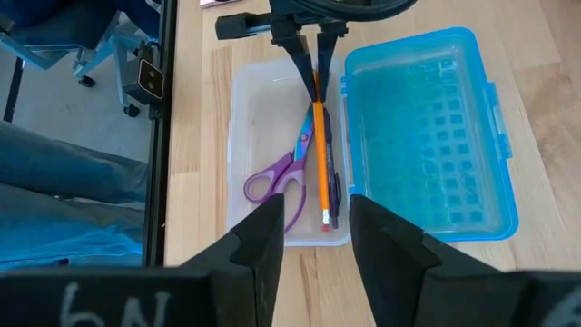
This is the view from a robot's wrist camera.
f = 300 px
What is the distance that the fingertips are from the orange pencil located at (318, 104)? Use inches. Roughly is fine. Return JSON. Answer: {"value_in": 9}
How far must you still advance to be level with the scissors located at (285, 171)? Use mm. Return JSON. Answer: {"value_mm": 223}
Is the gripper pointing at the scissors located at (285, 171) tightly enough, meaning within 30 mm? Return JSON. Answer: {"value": false}
